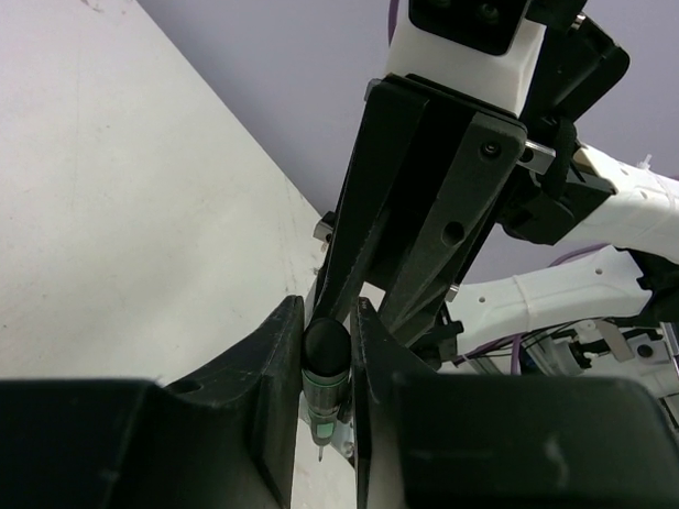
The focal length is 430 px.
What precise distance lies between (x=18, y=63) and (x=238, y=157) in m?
0.267

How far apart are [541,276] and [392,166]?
0.343m

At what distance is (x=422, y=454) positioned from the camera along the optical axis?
0.031 m

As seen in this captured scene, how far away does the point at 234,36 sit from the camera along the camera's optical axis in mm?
647

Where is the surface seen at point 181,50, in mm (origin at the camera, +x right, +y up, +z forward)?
(-247, 318, 669)

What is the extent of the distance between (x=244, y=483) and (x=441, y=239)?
11.9 centimetres

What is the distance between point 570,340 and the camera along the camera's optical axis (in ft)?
2.022

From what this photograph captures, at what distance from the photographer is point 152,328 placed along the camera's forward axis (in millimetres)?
370

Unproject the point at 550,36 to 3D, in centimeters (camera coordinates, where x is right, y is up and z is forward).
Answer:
(9.9, 10.3, 20.1)

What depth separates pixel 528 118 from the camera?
22.7 cm

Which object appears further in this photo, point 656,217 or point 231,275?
point 231,275

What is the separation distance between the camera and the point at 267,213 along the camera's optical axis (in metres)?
0.601

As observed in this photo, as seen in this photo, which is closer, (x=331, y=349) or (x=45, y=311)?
(x=331, y=349)

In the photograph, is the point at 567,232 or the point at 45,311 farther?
the point at 45,311

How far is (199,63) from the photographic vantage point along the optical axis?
67.4 centimetres

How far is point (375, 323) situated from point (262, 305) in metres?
0.396

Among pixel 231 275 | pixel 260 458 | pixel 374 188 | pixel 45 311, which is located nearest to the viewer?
pixel 260 458

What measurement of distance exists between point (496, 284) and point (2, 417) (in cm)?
46.2

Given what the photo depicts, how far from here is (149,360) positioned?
352mm

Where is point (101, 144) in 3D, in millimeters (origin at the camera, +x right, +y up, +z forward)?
(-236, 109, 426)

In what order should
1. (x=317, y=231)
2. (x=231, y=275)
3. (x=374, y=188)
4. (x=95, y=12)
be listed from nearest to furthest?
(x=374, y=188) < (x=317, y=231) < (x=231, y=275) < (x=95, y=12)

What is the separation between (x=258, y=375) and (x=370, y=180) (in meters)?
0.105

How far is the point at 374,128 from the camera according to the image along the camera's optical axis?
165 millimetres
